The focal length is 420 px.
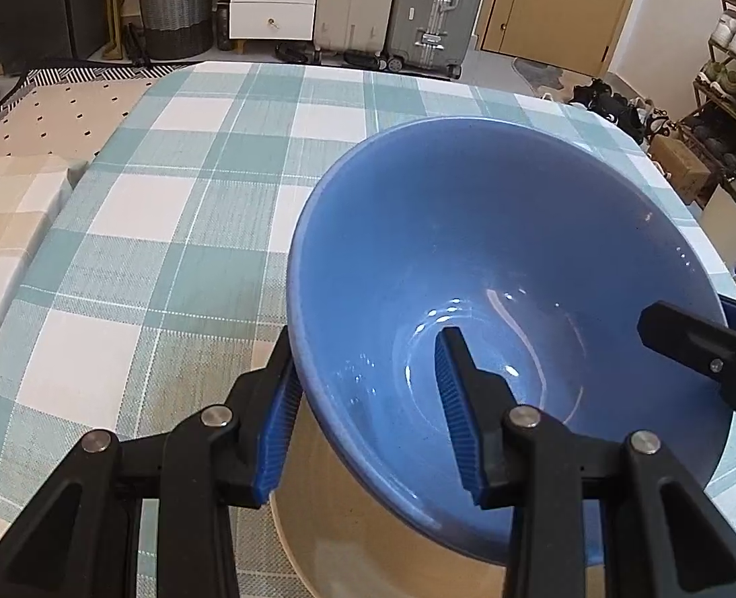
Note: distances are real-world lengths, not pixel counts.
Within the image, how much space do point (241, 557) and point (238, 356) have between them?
15.2 centimetres

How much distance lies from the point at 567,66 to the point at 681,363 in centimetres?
339.1

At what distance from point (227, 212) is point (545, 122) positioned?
0.555 m

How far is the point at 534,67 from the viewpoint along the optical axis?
8.159ft

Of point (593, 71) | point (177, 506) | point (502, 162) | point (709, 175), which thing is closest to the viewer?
point (177, 506)

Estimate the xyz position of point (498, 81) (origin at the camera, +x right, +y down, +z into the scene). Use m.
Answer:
(0.808, -1.297, 2.155)

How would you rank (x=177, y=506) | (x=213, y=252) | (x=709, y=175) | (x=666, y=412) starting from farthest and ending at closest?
1. (x=709, y=175)
2. (x=213, y=252)
3. (x=666, y=412)
4. (x=177, y=506)

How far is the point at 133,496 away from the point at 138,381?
0.768ft

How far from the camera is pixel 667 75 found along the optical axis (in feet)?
6.479

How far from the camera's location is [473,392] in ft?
0.318

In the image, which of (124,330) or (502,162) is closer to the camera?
(502,162)

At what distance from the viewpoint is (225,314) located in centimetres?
32.1

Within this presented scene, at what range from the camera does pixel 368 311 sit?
179 millimetres

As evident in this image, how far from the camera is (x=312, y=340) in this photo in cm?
11.3

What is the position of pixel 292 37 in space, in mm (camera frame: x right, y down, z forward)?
(-412, -1366, 1826)

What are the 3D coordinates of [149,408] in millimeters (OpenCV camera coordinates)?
(-157, 85, 262)

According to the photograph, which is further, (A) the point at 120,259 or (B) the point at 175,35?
(B) the point at 175,35

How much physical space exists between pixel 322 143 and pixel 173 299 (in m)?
0.277

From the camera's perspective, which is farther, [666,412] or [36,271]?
[36,271]

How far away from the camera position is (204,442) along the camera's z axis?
77mm

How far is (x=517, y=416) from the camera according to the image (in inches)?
3.32

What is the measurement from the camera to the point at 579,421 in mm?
185

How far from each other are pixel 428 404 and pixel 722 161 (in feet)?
7.825
